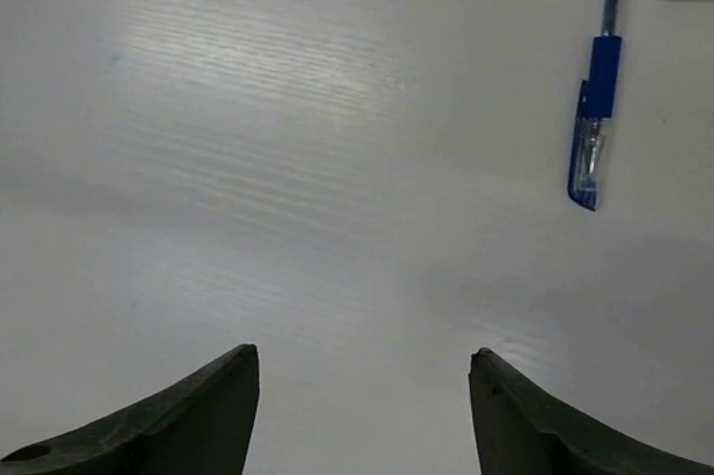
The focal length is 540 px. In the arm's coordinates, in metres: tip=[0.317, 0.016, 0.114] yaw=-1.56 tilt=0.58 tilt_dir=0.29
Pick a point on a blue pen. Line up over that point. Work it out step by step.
Blue pen: at (593, 119)
Where the gripper would land: (412, 263)
Gap right in the image ≈ 0.071 m
Gap up in the image ≈ 0.064 m
Image right, in the arm's axes = (cos(yaw), sin(yaw)) = (cos(-1.56), sin(-1.56)) = (0.011, -1.000)
Image up, in the arm's axes = (-sin(yaw), cos(yaw)) = (1.000, 0.011)
Move = gap right × image right + gap up × image up = 0.071 × (0.011, -1.000) + 0.064 × (1.000, 0.011) = (0.065, -0.070) m
New position = tip + move = (0.317, 0.016) + (0.065, -0.070) = (0.382, -0.054) m
Length of the move = √(0.065² + (-0.070)²) = 0.096 m
Lined up before moving (within 0.02 m)? 0.096 ≥ 0.02, so no
